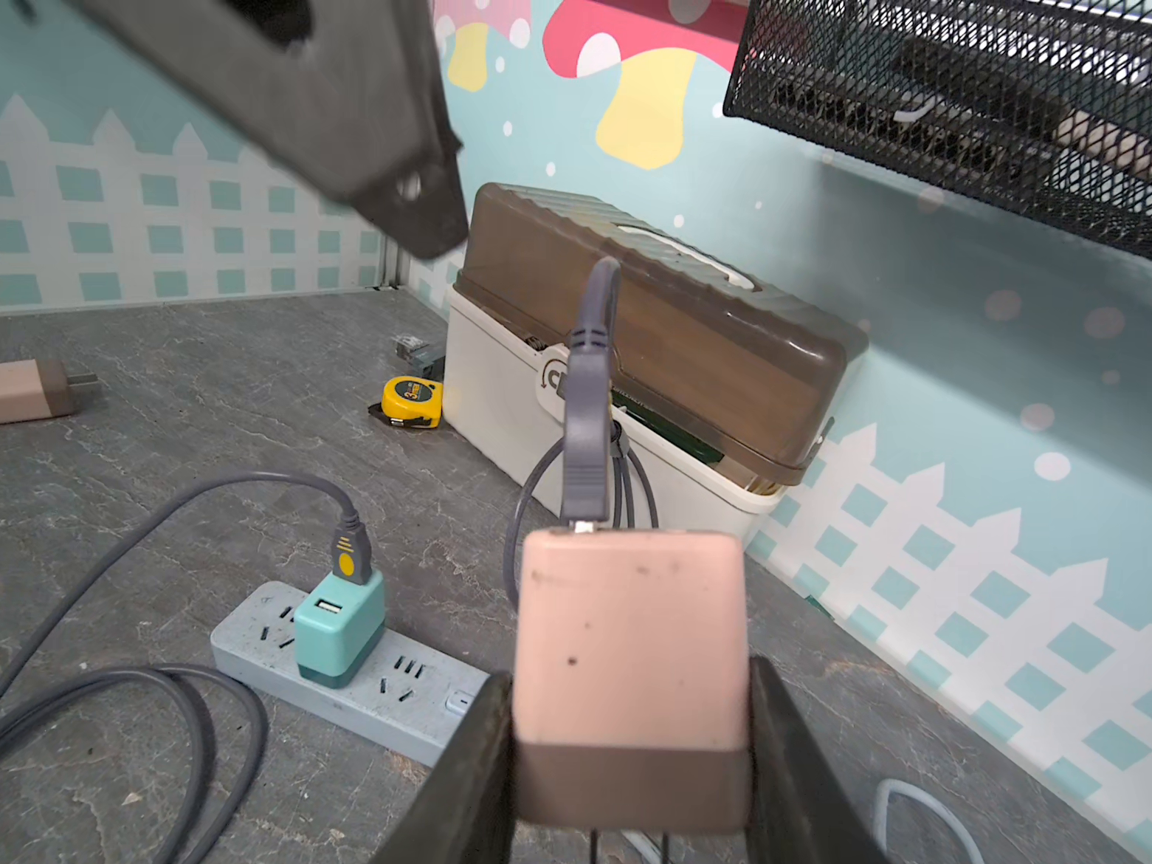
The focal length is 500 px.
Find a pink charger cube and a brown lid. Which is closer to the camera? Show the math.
Pink charger cube: pixel (635, 650), depth: about 8.4 cm
Brown lid: pixel (733, 358), depth: about 31.1 cm
Comparison: 8.4 < 31.1
Answer: pink charger cube
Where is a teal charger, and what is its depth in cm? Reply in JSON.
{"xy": [339, 616], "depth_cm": 24.2}
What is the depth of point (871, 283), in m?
0.42
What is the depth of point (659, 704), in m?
0.08
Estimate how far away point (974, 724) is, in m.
0.45
